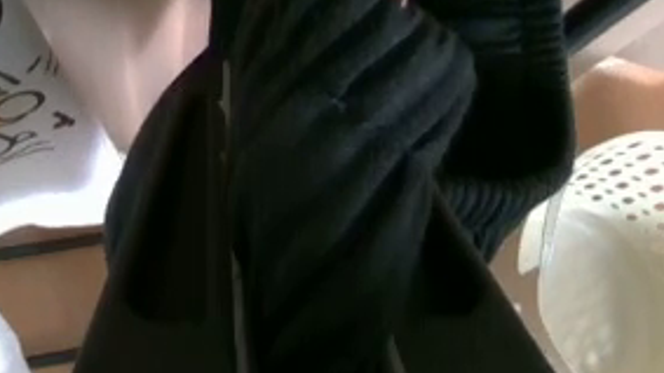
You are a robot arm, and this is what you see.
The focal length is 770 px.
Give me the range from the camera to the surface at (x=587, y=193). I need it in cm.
124.9 cm

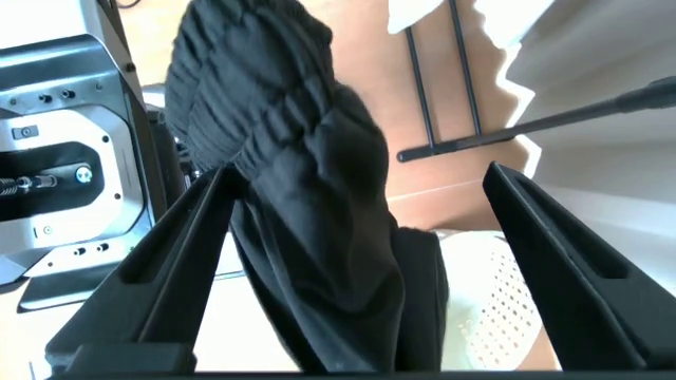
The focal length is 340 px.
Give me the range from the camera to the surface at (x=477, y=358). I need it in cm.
100.6 cm

